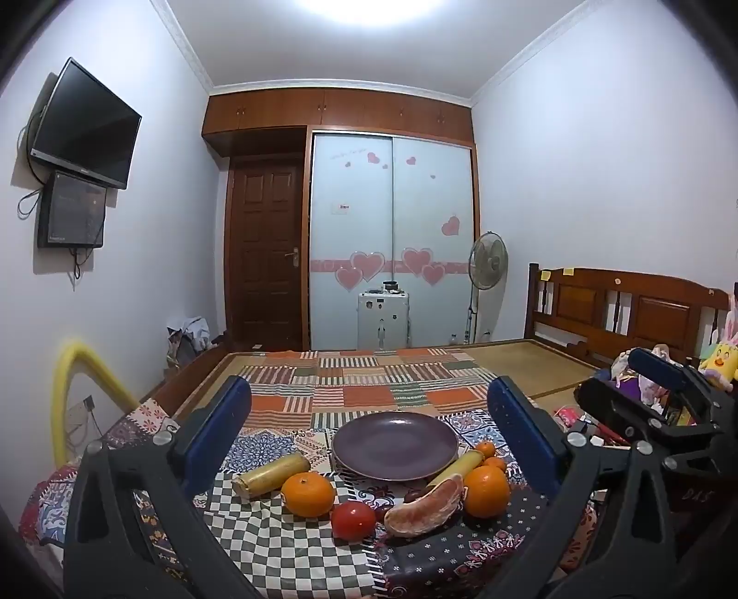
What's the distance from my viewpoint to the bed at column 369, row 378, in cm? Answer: around 118.4 cm
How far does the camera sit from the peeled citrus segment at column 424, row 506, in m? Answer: around 0.245 m
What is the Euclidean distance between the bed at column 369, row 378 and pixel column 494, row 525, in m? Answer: around 0.972 m
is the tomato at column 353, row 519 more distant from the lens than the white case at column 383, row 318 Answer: nope
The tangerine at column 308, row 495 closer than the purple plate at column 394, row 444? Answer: yep
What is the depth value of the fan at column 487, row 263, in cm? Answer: around 193.3 cm
